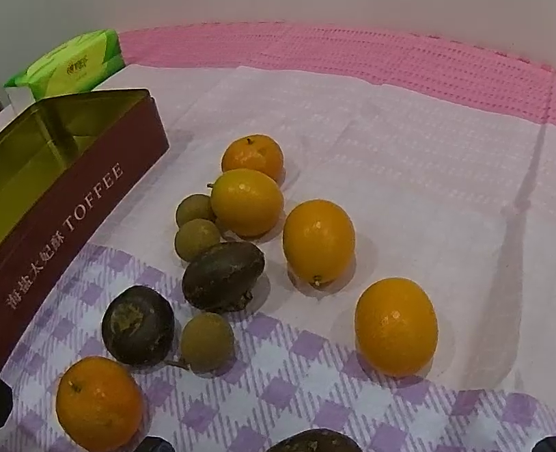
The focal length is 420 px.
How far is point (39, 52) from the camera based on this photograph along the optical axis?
2.676ft

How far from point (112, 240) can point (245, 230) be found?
0.095 m

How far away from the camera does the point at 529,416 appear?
12.7 centimetres

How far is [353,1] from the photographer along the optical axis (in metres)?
0.452

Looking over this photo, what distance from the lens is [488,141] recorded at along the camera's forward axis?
10.87 inches

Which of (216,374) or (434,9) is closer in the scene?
(216,374)

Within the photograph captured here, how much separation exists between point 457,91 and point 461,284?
0.723 feet

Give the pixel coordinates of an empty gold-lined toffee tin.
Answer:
(16,223)

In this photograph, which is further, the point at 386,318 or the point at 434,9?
the point at 434,9

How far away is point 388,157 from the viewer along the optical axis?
0.274m

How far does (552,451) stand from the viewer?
7.5cm

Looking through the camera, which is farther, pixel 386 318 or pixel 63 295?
pixel 63 295

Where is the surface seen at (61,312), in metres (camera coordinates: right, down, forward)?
(-0.130, 0.043, 0.223)

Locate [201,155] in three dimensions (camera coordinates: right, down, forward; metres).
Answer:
(-0.058, -0.053, 0.310)

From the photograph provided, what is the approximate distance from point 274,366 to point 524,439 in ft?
0.361

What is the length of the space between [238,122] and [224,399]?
22.9cm

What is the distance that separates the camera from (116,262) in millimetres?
241

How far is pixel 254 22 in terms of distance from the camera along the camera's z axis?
53.0 centimetres
